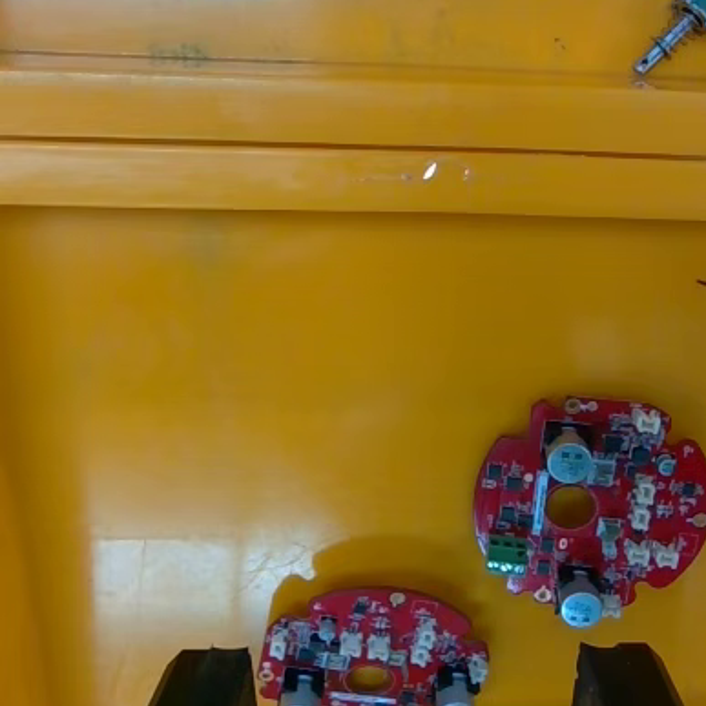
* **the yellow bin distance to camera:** 17.2 centimetres
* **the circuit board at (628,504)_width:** 9.0 centimetres
